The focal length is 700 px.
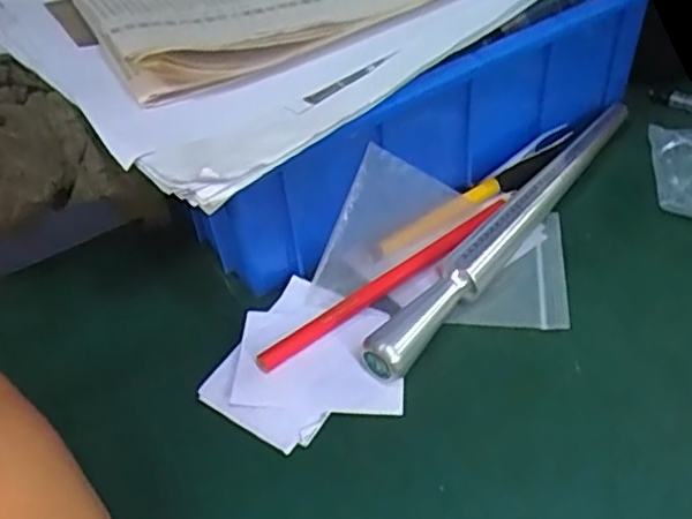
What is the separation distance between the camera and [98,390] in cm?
35.0

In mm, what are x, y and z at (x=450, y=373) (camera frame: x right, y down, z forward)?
(45, 49, 306)

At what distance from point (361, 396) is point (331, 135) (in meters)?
0.111

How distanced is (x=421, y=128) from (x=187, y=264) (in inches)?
5.66

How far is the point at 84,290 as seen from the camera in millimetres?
387

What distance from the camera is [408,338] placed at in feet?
1.003

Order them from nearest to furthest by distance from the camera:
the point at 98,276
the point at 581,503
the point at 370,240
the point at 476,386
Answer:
the point at 581,503 → the point at 476,386 → the point at 370,240 → the point at 98,276

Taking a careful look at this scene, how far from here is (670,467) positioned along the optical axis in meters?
0.267

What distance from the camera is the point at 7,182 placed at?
317 millimetres

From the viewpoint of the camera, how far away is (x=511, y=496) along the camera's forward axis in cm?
26.6

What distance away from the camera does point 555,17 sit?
1.170ft

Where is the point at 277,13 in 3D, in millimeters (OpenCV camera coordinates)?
(-33, -119, 339)

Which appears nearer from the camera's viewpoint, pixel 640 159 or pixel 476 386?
pixel 476 386

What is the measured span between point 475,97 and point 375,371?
14.9 cm

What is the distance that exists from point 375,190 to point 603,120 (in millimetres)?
160

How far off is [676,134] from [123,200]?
0.983ft

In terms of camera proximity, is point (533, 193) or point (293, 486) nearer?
point (293, 486)

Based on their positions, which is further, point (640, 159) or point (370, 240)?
point (640, 159)

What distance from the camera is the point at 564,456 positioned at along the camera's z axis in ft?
0.896

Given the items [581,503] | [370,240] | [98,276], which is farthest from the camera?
[98,276]

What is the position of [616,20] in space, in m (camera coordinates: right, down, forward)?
(0.146, -0.129, 0.380)

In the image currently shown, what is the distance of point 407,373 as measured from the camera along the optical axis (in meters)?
0.304
